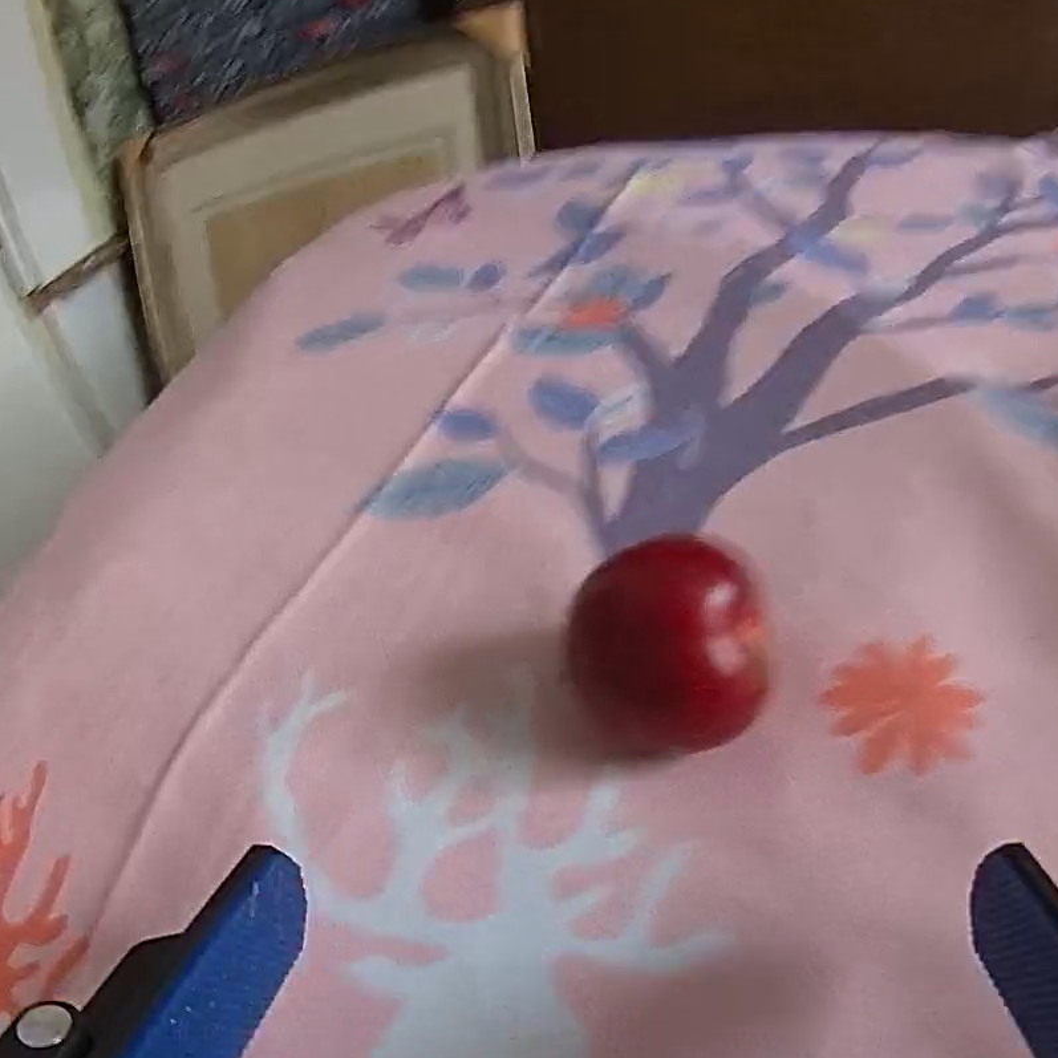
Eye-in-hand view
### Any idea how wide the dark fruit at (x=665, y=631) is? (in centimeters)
3.7 centimeters

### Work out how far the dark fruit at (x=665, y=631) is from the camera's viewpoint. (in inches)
5.6 inches

